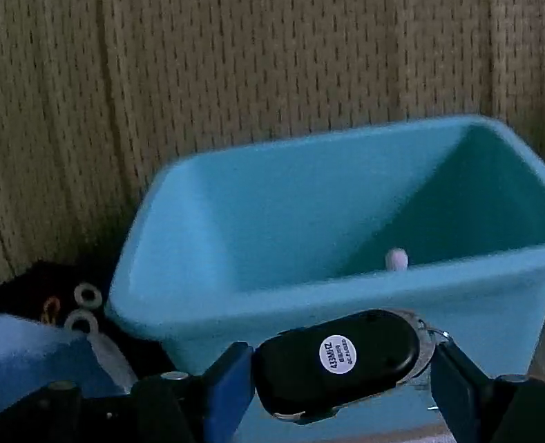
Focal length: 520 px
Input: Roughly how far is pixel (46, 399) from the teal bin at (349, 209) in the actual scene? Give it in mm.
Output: 332
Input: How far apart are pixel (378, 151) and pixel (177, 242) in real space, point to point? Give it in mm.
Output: 160
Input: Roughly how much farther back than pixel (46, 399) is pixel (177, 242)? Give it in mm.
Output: 270
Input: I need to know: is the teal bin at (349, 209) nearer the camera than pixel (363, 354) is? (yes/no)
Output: No.
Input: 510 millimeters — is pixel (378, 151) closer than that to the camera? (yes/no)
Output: Yes.
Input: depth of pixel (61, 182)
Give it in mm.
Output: 473
